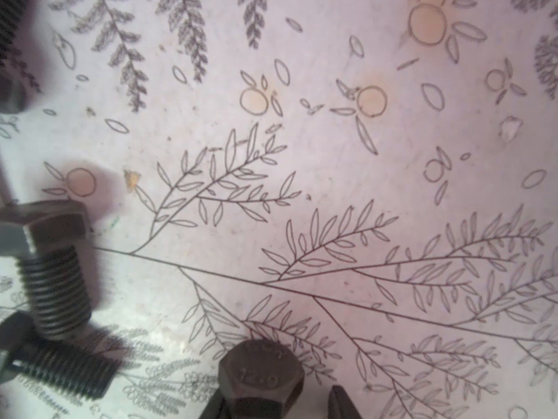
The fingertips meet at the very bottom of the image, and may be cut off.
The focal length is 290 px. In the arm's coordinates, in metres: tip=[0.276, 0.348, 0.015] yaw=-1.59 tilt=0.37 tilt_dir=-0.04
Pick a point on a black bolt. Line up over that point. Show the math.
Black bolt: at (13, 352)
Going straight down, the gripper lands at: (282, 407)
Error right in the picture ≈ -0.075 m
Error up in the picture ≈ 0.022 m
Picture right, in the arm's axes = (cos(yaw), sin(yaw)) = (cos(-1.59), sin(-1.59)) = (-0.019, -1.000)
Picture up, in the arm's axes = (-sin(yaw), cos(yaw)) = (1.000, -0.019)
Move = error right × picture right + error up × picture up = -0.075 × (-0.019, -1.000) + 0.022 × (1.000, -0.019) = (0.023, 0.075) m
Target = tip + move = (0.276, 0.348) + (0.023, 0.075) = (0.299, 0.423) m
Length of the move = √(0.023² + 0.075²) = 0.078 m
Already lined up (within 0.02 m)? 0.078 ≥ 0.02, so no
